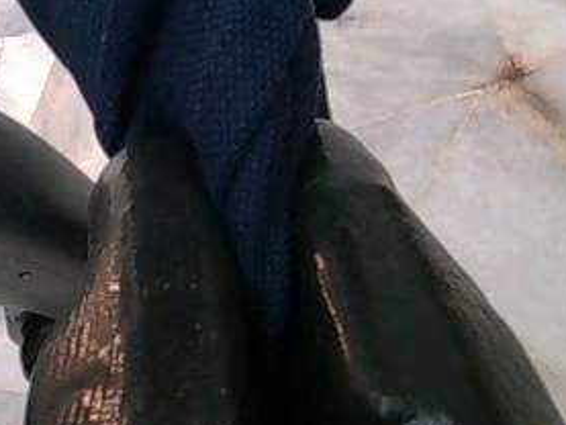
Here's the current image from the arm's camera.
Operator: What's the front-to-back distance from the spot at pixel (123, 19) to the spot at pixel (23, 252), relative to the camera?
[a] 0.274 m [b] 0.135 m
Robot: a
Operator: Which of the spot at pixel (287, 1) and the spot at pixel (25, 178) is the camera farther from?
[a] the spot at pixel (287, 1) [b] the spot at pixel (25, 178)
Robot: b
Operator: distance from the spot at pixel (41, 231) to the spot at pixel (23, 252)? Give it in metres.
Robot: 0.012 m
